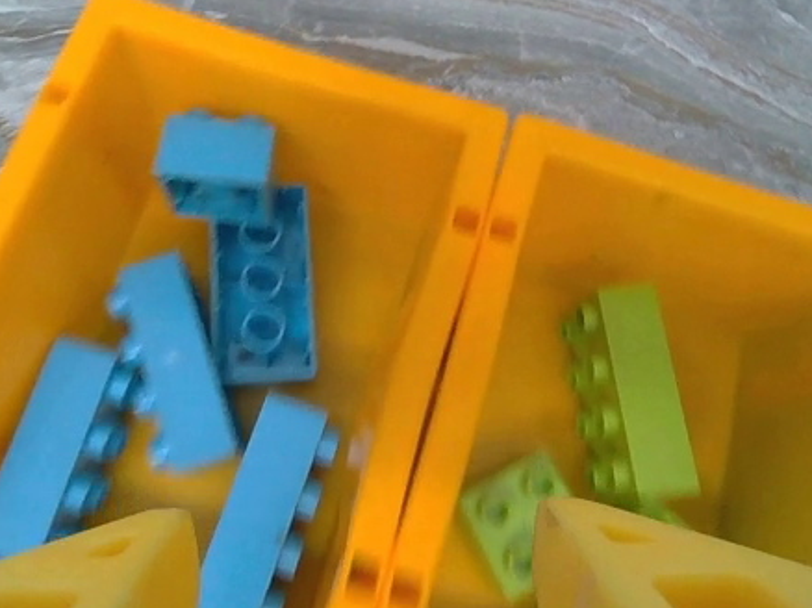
To push the small blue brick located at 154,299 closer to the lime green lego located at 623,373, which way in the camera image should the gripper shove it, right or left?

right

Is it untrue that the small blue brick located at 154,299 is not right of the lime green lego located at 623,373?

no

